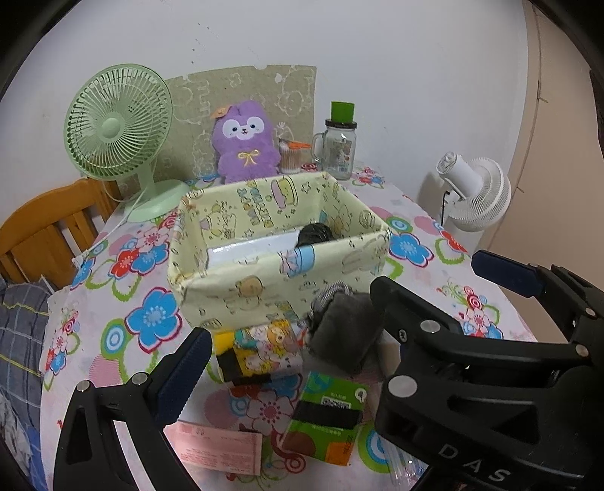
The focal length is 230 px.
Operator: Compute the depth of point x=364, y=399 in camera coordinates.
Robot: 16.0 centimeters
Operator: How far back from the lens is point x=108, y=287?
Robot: 26.1 centimeters
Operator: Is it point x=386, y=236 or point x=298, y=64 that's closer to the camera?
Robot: Point x=386, y=236
